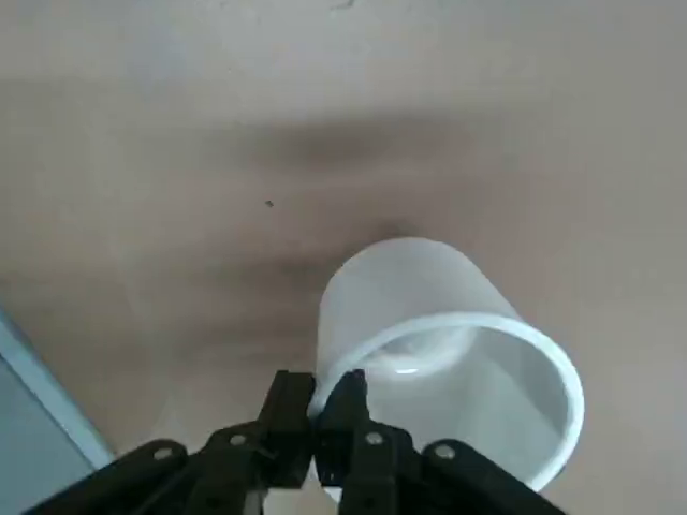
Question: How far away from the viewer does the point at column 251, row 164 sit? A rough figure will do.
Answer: 273 millimetres

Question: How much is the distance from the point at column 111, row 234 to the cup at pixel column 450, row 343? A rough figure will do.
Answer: 237 millimetres

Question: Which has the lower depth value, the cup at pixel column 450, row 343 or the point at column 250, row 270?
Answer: the cup at pixel column 450, row 343

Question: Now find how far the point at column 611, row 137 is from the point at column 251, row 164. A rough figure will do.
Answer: 243 millimetres

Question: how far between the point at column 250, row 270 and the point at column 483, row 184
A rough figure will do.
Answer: 177 millimetres

